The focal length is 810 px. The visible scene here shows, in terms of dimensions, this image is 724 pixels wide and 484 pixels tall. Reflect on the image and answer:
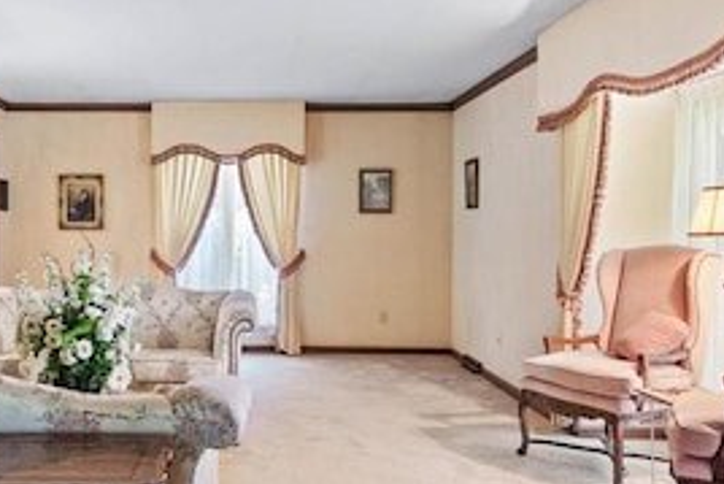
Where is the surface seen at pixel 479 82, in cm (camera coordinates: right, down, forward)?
(97, -141, 740)

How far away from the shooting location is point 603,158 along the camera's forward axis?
4993 mm

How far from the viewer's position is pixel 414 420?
18.5ft

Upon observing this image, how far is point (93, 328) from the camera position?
2903mm

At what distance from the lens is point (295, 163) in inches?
320

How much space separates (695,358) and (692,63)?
1705mm

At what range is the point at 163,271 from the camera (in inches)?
312

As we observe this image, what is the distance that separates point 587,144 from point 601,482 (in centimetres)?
191

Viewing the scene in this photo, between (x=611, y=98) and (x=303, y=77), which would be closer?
(x=611, y=98)

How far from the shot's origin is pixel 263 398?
6.13 meters

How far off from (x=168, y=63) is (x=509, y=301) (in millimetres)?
3249

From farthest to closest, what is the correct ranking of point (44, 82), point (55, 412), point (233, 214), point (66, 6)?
point (233, 214) → point (44, 82) → point (66, 6) → point (55, 412)

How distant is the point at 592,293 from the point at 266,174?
3.66 m

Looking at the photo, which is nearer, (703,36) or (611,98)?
(703,36)

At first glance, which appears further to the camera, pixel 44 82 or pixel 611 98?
pixel 44 82

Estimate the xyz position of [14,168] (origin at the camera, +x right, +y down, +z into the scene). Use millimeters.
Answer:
(-3622, -760, 7938)

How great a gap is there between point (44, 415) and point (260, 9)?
3258 mm

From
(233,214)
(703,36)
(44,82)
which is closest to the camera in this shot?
(703,36)

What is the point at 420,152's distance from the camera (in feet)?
28.1

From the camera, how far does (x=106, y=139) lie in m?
8.09

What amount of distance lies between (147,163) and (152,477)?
6.80m

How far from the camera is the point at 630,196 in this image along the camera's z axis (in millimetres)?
5286

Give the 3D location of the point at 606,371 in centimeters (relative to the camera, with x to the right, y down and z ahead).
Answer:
(120, 66, 447)
